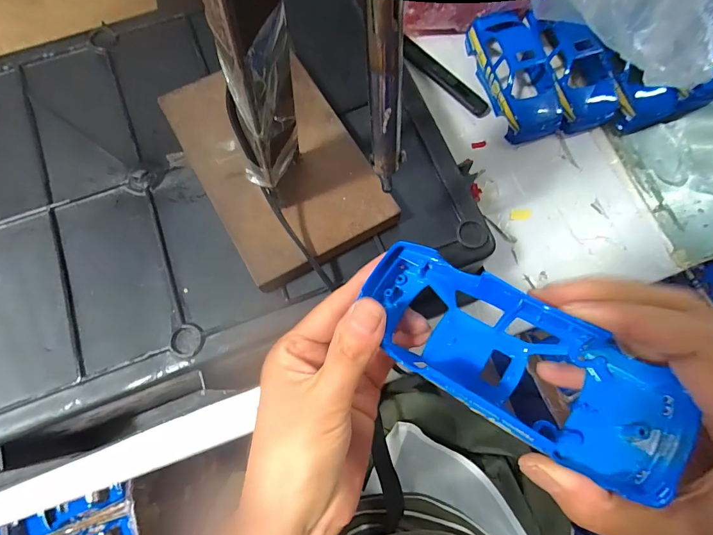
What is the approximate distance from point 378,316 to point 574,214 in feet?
0.936

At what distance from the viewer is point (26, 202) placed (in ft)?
0.824

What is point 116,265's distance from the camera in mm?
242

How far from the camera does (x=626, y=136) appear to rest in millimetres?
379

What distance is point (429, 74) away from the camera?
1.271 feet

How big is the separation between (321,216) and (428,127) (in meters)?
0.105

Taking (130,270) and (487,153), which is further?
(487,153)

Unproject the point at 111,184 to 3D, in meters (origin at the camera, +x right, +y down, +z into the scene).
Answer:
(-0.171, -0.058, 0.262)

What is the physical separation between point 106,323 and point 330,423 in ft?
0.537

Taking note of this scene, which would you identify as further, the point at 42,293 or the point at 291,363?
the point at 42,293

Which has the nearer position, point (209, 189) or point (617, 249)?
point (209, 189)

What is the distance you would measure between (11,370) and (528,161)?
1.412 ft

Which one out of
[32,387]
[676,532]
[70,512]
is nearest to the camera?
[676,532]

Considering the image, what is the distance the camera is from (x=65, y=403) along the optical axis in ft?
0.708

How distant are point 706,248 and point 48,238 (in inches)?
20.82

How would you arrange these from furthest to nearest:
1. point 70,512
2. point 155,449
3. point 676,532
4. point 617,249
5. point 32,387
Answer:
1. point 70,512
2. point 617,249
3. point 155,449
4. point 32,387
5. point 676,532

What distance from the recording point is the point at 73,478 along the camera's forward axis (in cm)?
29.5

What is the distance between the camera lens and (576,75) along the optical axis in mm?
392

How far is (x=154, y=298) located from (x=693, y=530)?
276mm

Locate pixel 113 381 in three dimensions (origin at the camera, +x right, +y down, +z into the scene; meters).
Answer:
(-0.145, 0.068, 0.221)

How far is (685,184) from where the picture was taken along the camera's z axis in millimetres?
369

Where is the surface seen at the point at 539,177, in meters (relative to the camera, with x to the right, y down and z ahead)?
(0.173, -0.085, 0.366)

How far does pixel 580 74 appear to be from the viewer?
389 mm
